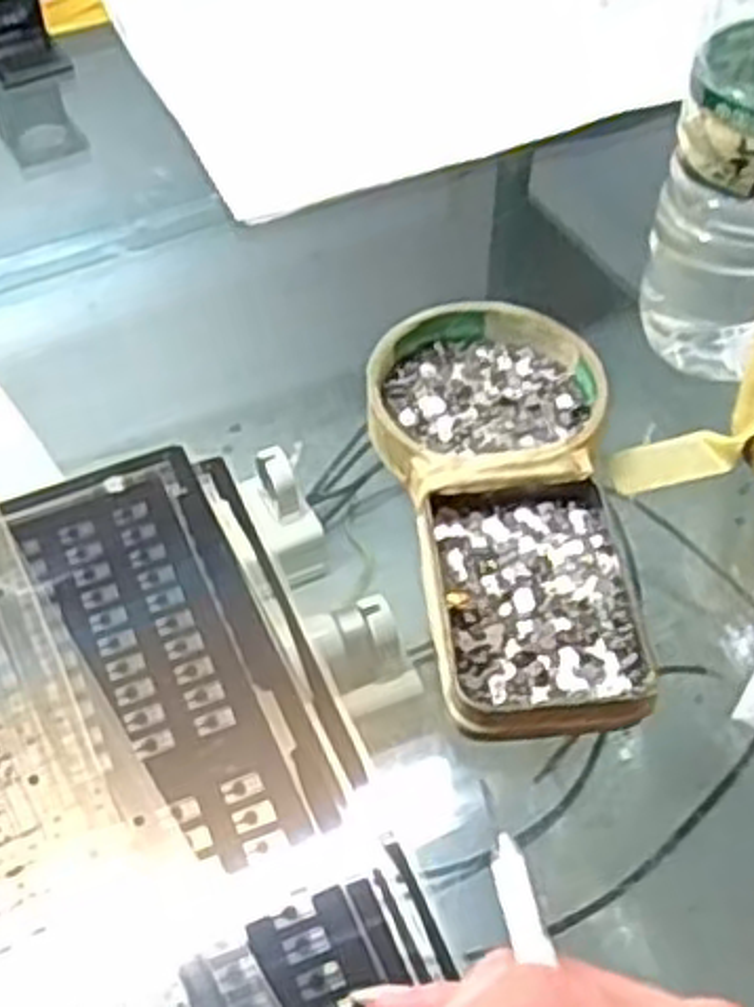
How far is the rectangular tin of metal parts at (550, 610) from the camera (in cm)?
37.1
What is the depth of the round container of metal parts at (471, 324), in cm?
41.8
